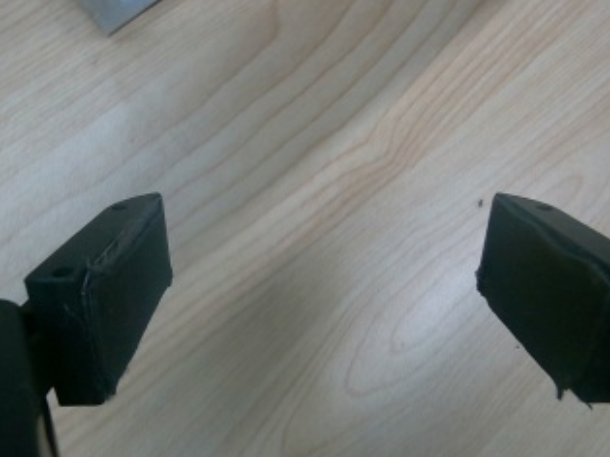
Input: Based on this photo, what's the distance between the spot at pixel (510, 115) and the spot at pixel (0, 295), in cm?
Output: around 19.6 cm
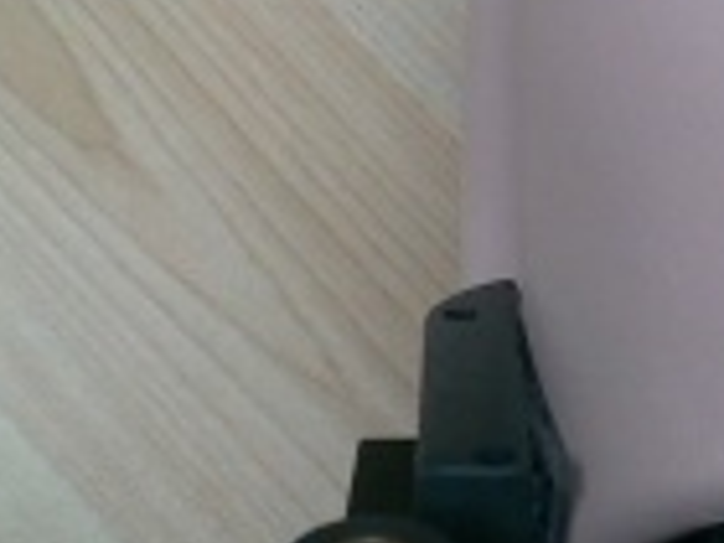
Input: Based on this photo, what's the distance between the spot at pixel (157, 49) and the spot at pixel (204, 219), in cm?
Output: around 2.9 cm
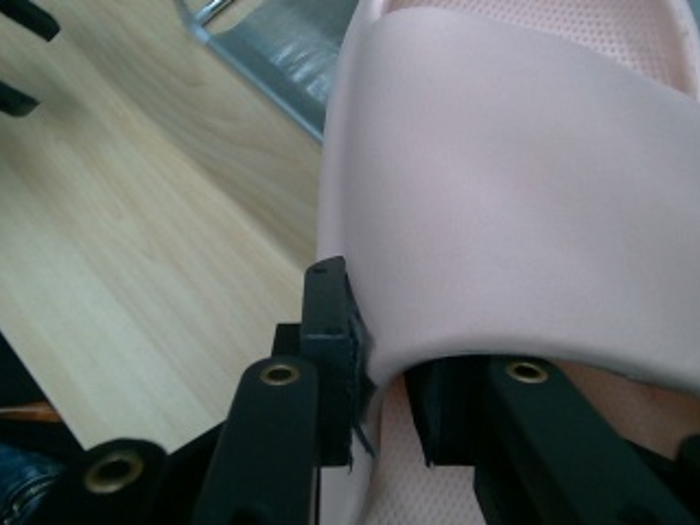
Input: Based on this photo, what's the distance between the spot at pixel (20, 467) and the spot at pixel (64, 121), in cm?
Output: around 29.5 cm
